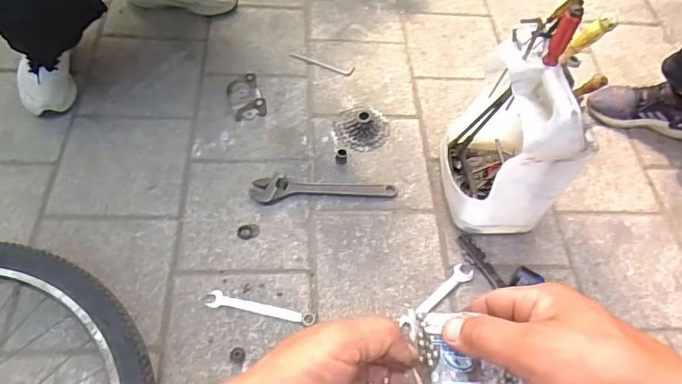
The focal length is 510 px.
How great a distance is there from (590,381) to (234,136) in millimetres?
929

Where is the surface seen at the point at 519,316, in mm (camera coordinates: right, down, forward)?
(115, 81, 328)

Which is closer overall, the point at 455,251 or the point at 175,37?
the point at 455,251

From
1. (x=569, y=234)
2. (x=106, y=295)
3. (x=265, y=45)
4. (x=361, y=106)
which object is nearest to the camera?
(x=106, y=295)

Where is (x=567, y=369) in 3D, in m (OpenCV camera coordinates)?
(0.119, 0.094, 0.266)

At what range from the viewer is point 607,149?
1158 mm

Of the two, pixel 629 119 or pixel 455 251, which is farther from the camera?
pixel 629 119

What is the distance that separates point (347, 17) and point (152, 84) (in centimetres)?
55.8

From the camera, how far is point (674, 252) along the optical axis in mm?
998

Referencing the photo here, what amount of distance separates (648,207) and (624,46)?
60.8 cm

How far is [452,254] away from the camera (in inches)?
37.27

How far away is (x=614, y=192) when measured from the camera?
1.085m

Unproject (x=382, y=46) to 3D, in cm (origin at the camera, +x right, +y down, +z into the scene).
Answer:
(10.8, -38.2, 132.9)

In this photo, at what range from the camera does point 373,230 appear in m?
0.967

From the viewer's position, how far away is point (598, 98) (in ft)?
4.009

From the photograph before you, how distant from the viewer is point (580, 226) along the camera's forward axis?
1.015 metres

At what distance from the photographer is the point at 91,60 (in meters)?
1.217

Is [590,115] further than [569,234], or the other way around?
[590,115]

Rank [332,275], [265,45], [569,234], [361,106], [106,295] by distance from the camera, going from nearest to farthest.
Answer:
[106,295] < [332,275] < [569,234] < [361,106] < [265,45]

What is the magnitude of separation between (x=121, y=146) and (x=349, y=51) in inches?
23.85

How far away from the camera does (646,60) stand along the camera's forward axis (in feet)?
4.646

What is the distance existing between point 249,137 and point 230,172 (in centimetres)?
10.4

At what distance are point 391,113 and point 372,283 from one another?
439 millimetres
